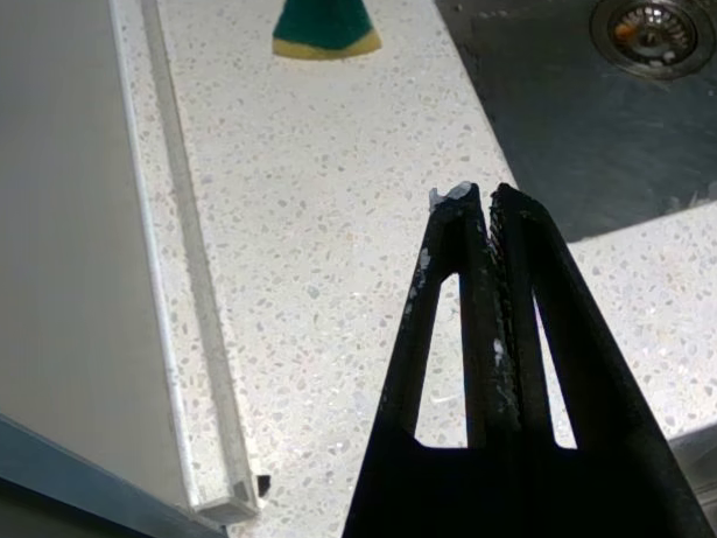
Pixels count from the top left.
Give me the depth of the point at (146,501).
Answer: About 25.1 centimeters.
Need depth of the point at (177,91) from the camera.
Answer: About 43.1 centimeters.
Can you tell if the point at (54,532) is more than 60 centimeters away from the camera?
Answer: nope
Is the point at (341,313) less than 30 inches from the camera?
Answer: yep
